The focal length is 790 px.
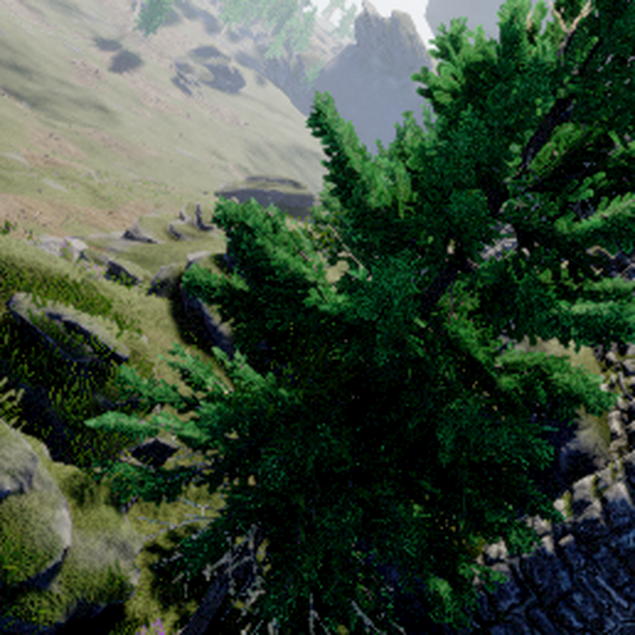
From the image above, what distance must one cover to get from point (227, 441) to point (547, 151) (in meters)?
5.15

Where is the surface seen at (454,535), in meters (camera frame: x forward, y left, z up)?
(10.34, -1.88, -3.00)

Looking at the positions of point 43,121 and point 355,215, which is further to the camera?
point 43,121

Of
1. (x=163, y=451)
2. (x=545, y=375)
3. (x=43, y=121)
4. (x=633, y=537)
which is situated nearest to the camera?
(x=545, y=375)

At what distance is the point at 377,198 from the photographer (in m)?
8.79

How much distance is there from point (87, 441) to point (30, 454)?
2178mm

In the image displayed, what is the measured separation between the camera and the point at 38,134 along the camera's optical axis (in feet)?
249

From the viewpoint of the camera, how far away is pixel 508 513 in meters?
8.37

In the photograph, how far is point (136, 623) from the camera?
39.7ft

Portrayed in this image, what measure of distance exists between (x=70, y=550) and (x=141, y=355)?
18.8ft

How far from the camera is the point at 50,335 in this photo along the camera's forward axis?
53.5ft

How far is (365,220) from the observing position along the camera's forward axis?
28.3 ft

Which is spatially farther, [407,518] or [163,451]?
[163,451]

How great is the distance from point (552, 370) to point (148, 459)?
955cm

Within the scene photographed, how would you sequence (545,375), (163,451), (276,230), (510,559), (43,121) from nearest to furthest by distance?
1. (545,375)
2. (276,230)
3. (510,559)
4. (163,451)
5. (43,121)

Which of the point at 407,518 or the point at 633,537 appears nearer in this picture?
the point at 407,518

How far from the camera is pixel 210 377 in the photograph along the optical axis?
11435mm

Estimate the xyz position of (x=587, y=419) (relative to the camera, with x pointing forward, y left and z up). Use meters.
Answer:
(16.09, -5.71, -2.20)

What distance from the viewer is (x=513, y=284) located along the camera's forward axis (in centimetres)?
805

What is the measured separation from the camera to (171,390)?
10707 mm

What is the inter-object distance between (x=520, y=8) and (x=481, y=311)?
3759 millimetres

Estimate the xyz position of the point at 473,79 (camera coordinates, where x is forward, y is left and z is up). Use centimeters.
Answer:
(787, -154, 223)

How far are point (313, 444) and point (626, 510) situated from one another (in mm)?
8487
